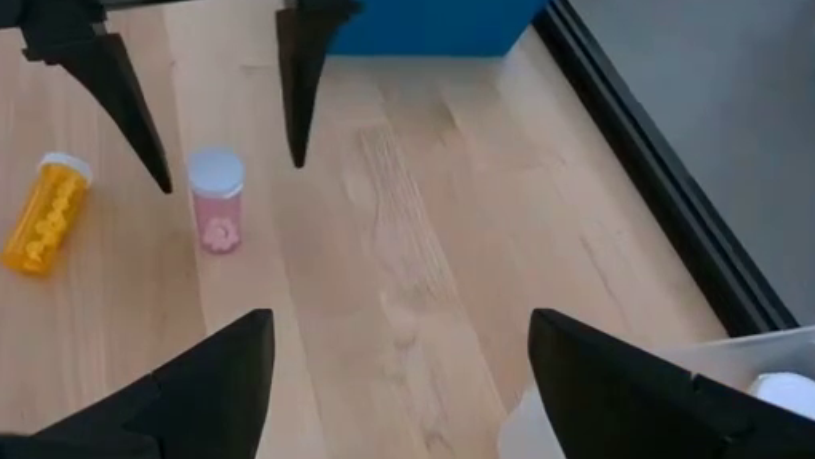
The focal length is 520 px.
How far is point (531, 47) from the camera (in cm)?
42.4
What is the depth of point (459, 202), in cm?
32.8
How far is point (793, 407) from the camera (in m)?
0.212
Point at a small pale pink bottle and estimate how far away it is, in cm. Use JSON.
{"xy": [214, 163], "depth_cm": 23.9}
